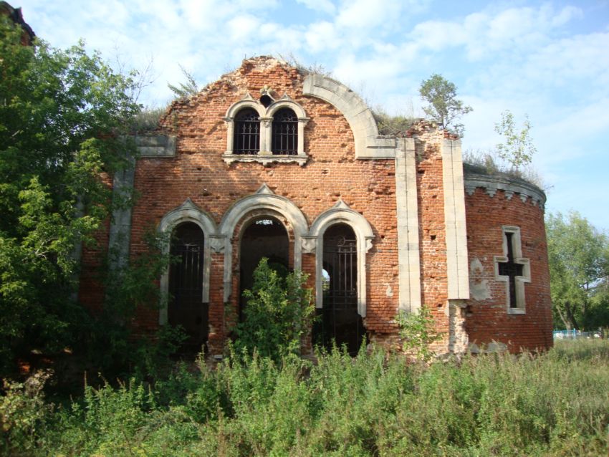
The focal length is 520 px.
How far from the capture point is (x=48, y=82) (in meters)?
9.38

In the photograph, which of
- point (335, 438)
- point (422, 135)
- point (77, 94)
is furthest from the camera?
point (422, 135)

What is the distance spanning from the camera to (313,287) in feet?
35.7

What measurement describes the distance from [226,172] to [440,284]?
517 cm

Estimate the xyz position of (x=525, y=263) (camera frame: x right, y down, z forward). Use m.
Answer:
(5.51, 0.88, 13.03)

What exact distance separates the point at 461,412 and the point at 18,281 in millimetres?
6298

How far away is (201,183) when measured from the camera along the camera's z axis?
1137 centimetres

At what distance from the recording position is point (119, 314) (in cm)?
1013

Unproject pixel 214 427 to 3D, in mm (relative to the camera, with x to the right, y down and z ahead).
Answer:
(-1227, 2724, 7133)

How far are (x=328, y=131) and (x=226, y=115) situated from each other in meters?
2.32

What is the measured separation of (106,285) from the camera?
33.7 ft

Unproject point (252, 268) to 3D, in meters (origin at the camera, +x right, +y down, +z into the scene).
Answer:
(-1.68, 1.28, 16.88)

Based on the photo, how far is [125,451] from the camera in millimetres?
6238

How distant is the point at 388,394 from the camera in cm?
735

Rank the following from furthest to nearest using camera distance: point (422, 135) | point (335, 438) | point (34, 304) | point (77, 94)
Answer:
point (422, 135), point (77, 94), point (34, 304), point (335, 438)

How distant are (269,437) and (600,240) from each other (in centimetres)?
3658

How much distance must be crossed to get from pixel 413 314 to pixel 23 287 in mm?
7111

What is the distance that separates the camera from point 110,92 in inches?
393

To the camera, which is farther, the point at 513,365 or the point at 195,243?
the point at 195,243

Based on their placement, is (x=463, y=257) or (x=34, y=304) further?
(x=463, y=257)

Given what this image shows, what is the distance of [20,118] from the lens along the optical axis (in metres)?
9.04

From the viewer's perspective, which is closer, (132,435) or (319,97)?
(132,435)

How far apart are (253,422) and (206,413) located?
1195mm
